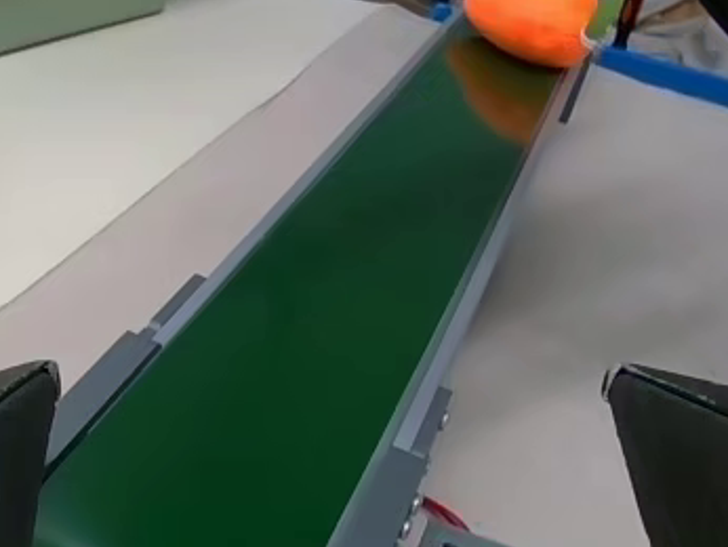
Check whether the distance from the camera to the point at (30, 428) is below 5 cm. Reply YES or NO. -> NO
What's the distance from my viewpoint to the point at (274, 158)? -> 51.9 cm
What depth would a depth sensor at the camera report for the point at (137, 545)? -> 20.7 cm
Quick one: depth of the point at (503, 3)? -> 53.5 cm
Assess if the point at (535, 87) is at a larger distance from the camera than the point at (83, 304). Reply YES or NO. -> YES
